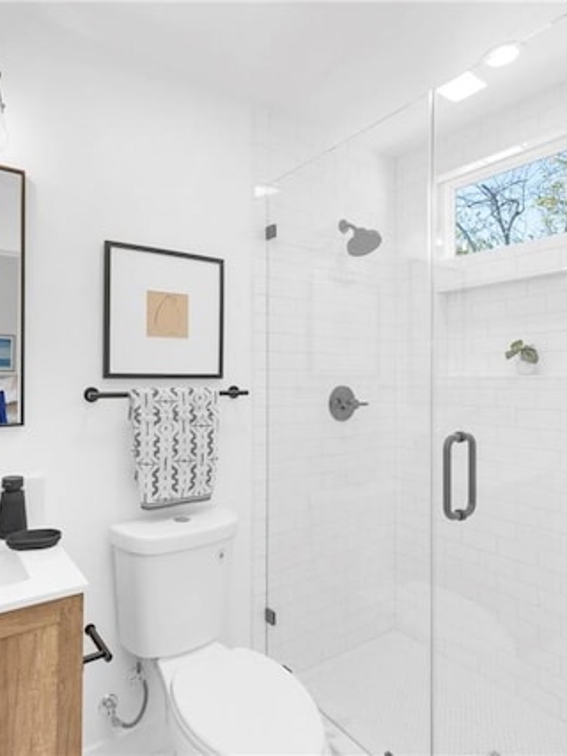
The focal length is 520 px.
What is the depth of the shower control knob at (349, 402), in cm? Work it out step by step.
Opposite edges: (330, 393), (354, 413)
Real size ≈ 12.2 cm
Size in pixels = √((354 - 330)² + (413 - 393)²) = 31 px
Depth = focal length · real size / size in pixels = 520 · 12.2 / 31 = 204.6 cm
